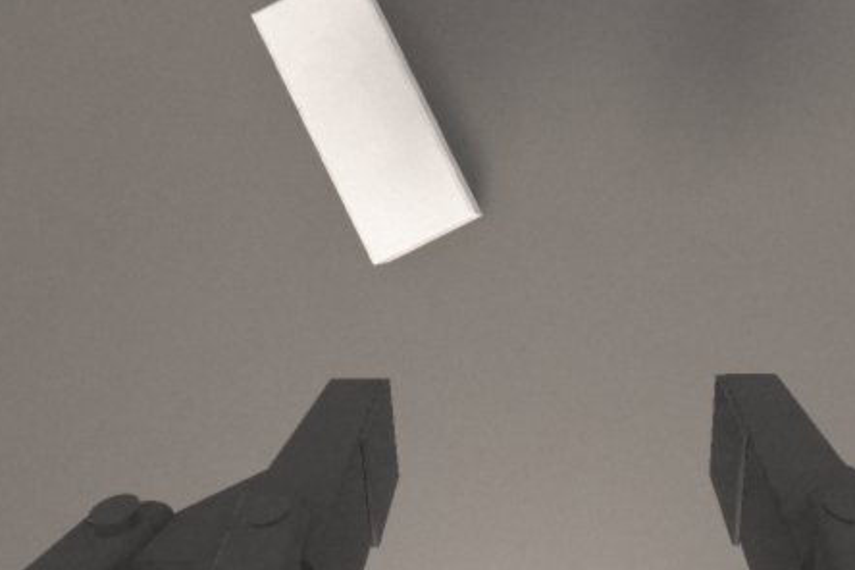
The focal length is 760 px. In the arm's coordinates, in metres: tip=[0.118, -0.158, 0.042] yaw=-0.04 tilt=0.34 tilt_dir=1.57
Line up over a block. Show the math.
Block: at (366, 114)
Where the gripper would land: (555, 347)
Gap right in the image ≈ -0.039 m
Gap up in the image ≈ 0.053 m
Image right, in the arm's axes = (cos(yaw), sin(yaw)) = (cos(-0.04), sin(-0.04)) = (0.999, -0.040)
Image up, in the arm's axes = (-sin(yaw), cos(yaw)) = (0.040, 0.999)
Move = gap right * image right + gap up * image up = -0.039 * (0.999, -0.040) + 0.053 * (0.040, 0.999) = (-0.037, 0.055) m
Target = tip + move = (0.118, -0.158) + (-0.037, 0.055) = (0.081, -0.103) m
Distance to move = sqrt((-0.037)^2 + 0.055^2) = 0.066 m
Already lined up (within 0.02 m)? 0.066 >= 0.02, so no
